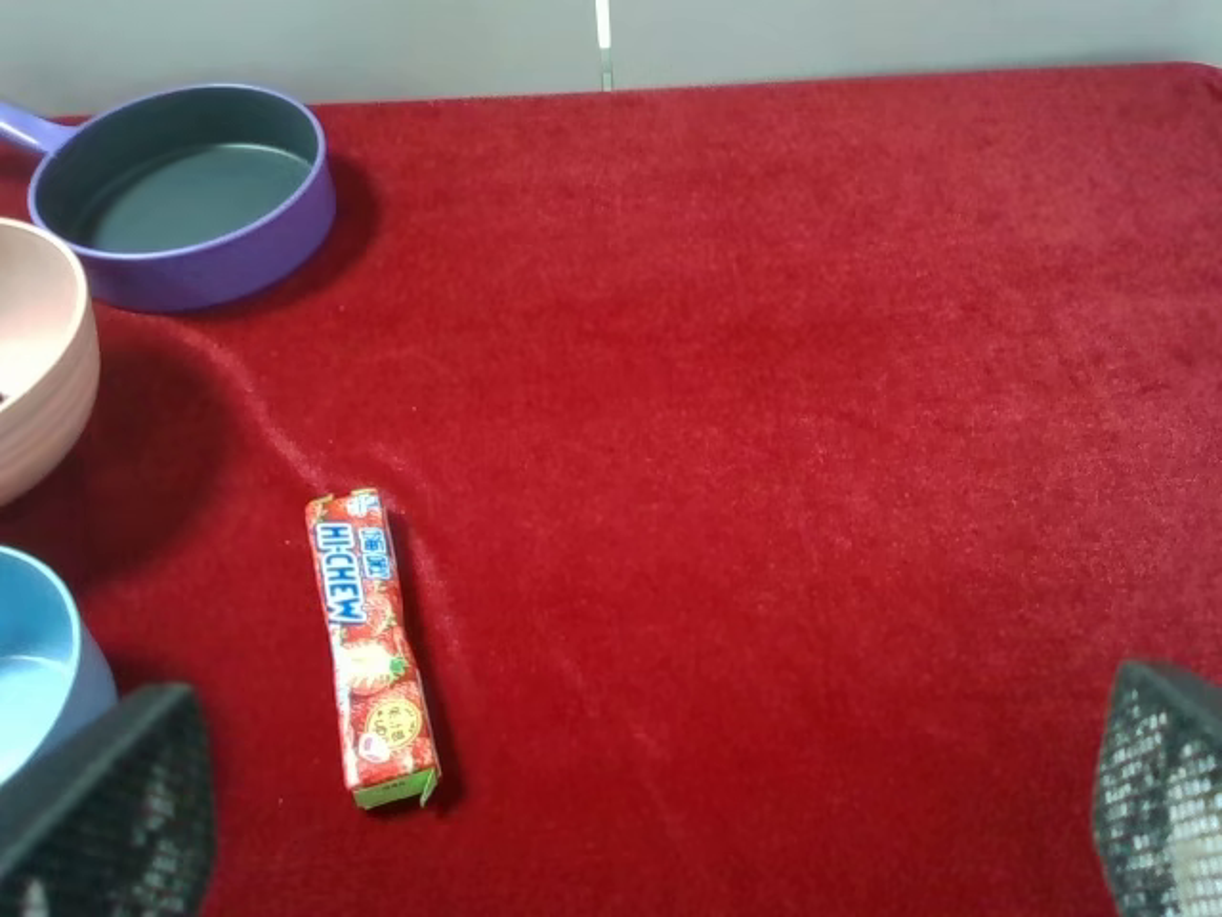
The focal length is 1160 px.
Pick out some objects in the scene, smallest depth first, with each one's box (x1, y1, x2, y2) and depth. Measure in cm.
red candy pack: [306, 489, 441, 808]; 39.3 cm
blue bowl: [0, 546, 116, 785]; 43.1 cm
pink bowl: [0, 218, 99, 506]; 52.1 cm
purple pan: [0, 84, 336, 313]; 62.2 cm

